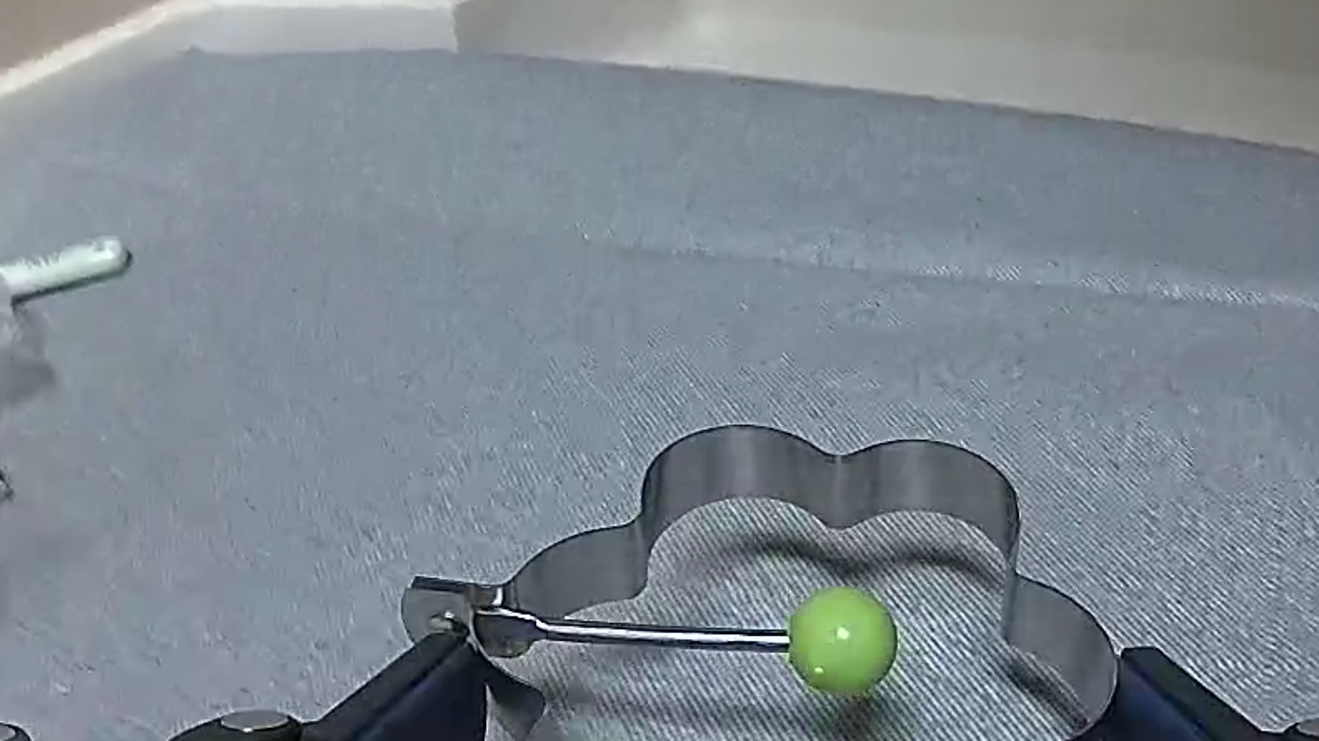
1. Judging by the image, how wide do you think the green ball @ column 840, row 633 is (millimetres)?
12 millimetres
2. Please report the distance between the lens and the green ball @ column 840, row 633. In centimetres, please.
13.8 centimetres
